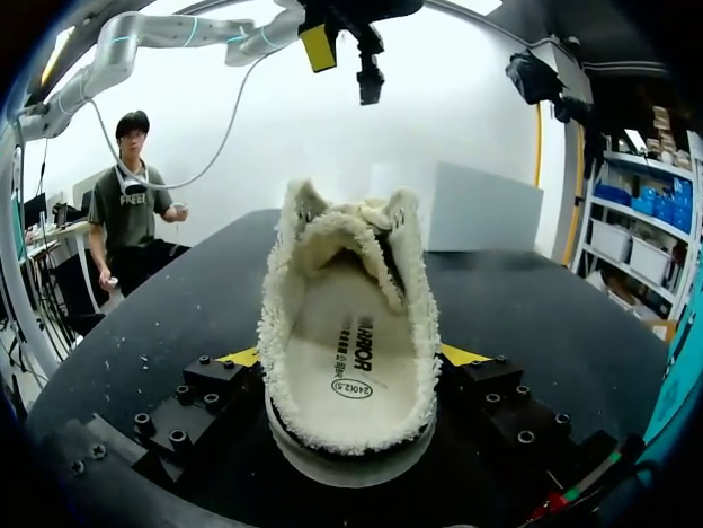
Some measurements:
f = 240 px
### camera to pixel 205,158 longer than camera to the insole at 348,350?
yes

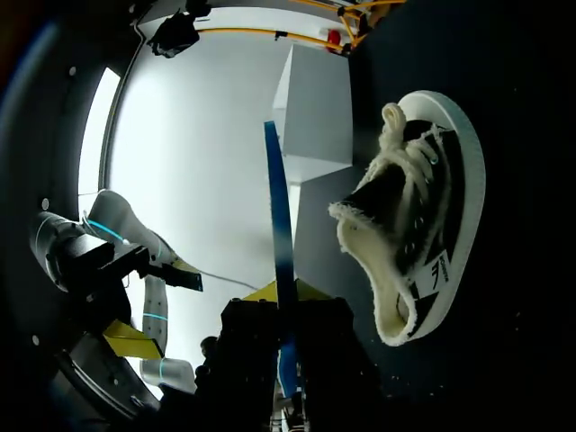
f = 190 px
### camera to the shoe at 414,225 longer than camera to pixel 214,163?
no

